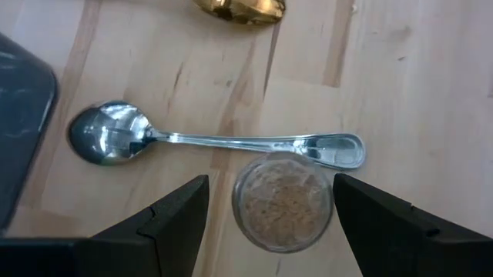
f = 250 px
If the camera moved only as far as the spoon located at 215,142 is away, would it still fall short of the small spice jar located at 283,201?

no

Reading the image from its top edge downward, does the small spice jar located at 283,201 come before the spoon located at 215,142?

no

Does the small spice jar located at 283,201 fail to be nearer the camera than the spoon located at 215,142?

no

